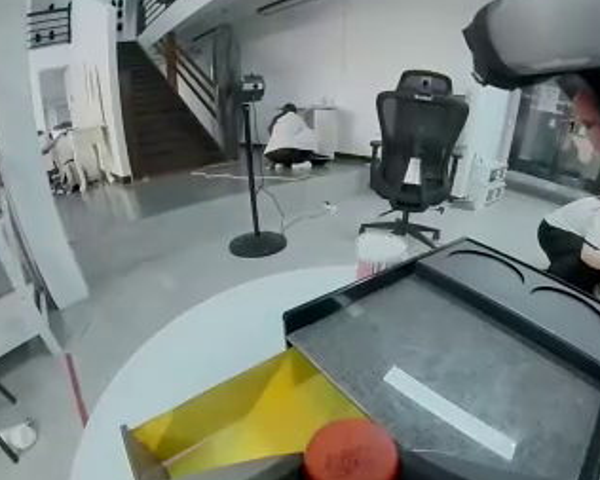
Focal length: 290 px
> how far is the spot seen at (488, 363) from the point at (545, 382) in real life
Use centimeters. Number only.
4
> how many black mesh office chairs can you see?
Just one
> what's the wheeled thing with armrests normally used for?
Sitting at a desk
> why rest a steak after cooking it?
So it keeps its juices when cut
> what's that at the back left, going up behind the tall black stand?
It's a dark staircase.
> Work out which of the point at (390, 141) and the spot seen at (488, 363) is closer to the camera.
spot seen at (488, 363)
